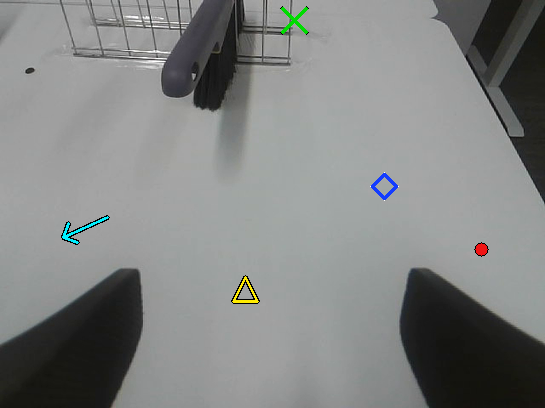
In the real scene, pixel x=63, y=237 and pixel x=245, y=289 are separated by 18cm, point to point.
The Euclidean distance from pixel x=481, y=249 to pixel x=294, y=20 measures 45cm.
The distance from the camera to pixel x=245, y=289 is 37cm.
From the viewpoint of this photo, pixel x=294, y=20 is 67cm away.
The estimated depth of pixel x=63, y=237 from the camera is 40cm.
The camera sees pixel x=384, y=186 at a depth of 46cm.
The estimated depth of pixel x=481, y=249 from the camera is 41cm.
